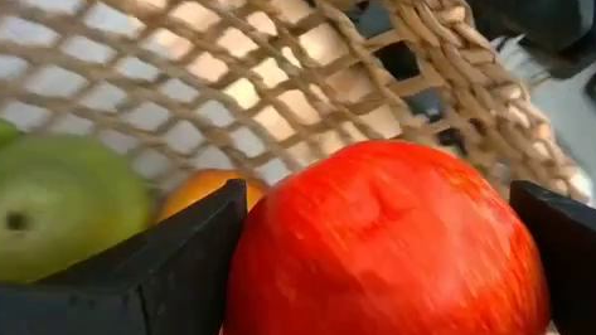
Prompt: How far is the red fruit from me, looking through this camera?
Response: 3.0 inches

